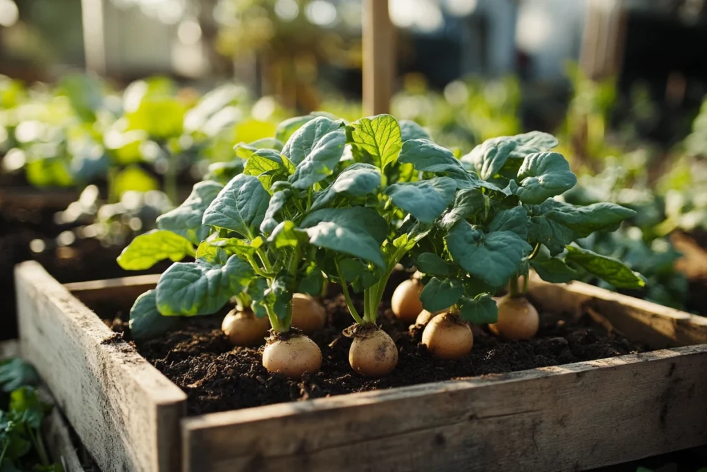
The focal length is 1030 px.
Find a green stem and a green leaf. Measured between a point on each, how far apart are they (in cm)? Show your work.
Green stem: at (349, 297), depth ≈ 110.9 cm
Green leaf: at (572, 222), depth ≈ 117.2 cm
Gap in the image plane ≈ 26.7 cm
Depth gap = 117.2 - 110.9 = 6.3 cm
Distance = sqrt(gap in the image plane^2 + depth gap^2) = sqrt(26.7^2 + 6.3^2) = 27.4 cm
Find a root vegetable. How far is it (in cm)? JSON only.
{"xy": [292, 356], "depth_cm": 110.3}
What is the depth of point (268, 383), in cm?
107.5
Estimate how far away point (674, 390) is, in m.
1.16
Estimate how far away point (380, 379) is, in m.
1.11
